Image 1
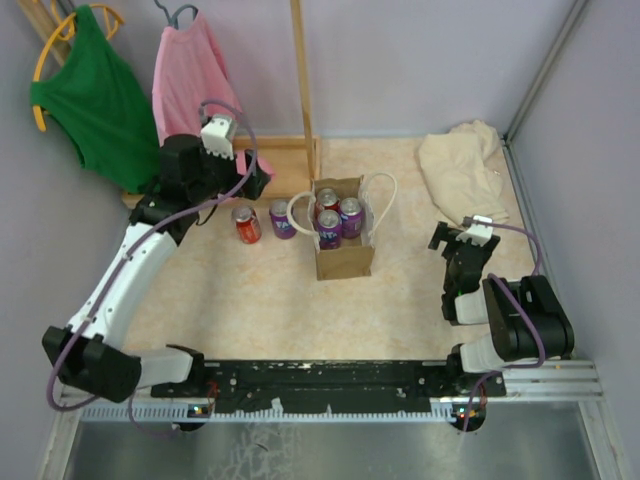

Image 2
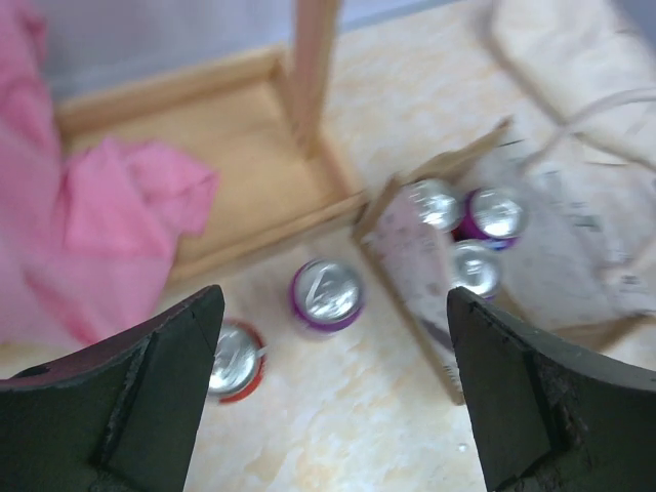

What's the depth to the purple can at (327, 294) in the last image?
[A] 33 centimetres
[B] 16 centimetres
A
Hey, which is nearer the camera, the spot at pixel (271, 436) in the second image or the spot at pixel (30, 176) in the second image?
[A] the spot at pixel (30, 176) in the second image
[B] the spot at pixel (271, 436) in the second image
A
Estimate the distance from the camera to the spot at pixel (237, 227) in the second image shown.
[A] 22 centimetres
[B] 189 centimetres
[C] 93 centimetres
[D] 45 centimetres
D
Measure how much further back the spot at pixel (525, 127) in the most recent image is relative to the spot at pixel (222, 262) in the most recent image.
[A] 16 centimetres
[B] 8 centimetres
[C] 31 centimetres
A
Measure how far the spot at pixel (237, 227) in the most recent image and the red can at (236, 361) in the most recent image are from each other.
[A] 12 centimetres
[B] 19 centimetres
B
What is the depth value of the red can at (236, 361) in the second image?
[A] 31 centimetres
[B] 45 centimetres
A
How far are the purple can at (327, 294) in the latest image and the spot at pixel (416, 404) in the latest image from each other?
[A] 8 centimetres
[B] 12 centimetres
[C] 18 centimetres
C
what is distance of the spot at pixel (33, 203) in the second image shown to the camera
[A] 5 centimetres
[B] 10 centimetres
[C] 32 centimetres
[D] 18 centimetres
C
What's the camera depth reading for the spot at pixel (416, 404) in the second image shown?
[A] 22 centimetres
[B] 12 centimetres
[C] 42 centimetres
C
